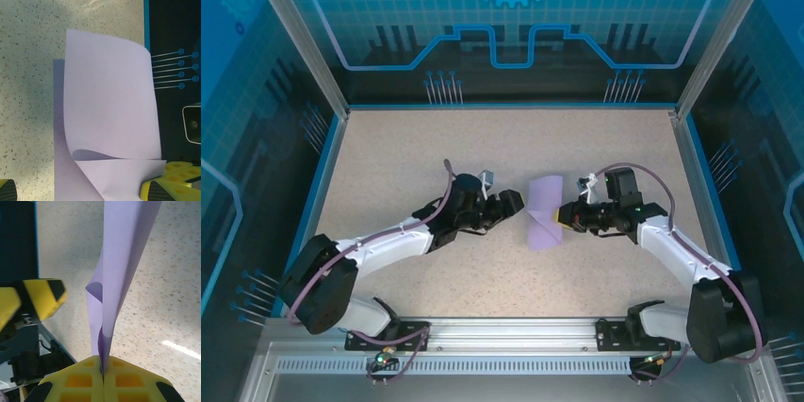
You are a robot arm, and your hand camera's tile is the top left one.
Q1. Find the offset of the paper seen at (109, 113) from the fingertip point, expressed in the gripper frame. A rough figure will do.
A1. Right by 1 in, up by 0 in, forward by 3 in.

